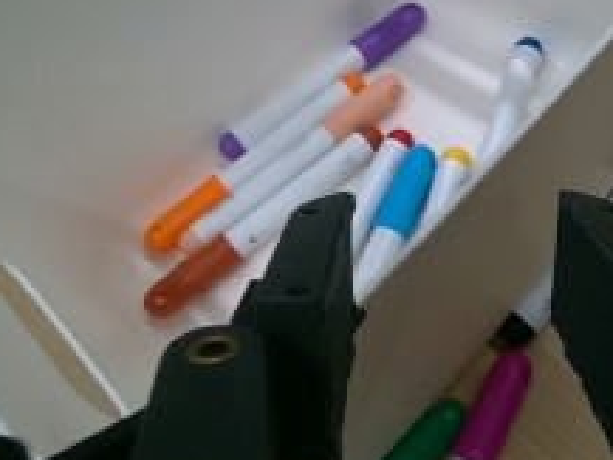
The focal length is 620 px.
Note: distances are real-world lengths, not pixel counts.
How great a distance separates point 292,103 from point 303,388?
0.252 metres

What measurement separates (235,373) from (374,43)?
0.278 metres

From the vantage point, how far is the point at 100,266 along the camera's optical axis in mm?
292

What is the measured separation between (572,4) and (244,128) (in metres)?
0.169

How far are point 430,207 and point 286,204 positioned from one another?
68mm

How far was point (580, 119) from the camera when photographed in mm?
150

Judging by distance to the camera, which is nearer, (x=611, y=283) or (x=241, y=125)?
(x=611, y=283)

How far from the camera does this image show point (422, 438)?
0.230 meters

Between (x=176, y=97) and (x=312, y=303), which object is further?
(x=176, y=97)

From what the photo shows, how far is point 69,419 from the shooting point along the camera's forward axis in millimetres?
159

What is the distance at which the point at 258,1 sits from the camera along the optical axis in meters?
0.286

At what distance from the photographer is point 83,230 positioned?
0.948ft

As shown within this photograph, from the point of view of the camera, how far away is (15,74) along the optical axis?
9.34 inches

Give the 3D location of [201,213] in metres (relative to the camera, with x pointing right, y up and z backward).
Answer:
(-0.048, 0.009, -0.304)

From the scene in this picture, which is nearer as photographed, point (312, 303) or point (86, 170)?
point (312, 303)

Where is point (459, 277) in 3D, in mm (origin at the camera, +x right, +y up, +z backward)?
(40, -13, -157)

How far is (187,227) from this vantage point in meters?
0.301

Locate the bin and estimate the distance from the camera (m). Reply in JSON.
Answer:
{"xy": [156, 15], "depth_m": 0.260}

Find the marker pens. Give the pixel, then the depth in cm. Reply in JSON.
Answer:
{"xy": [292, 162], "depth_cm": 30.0}
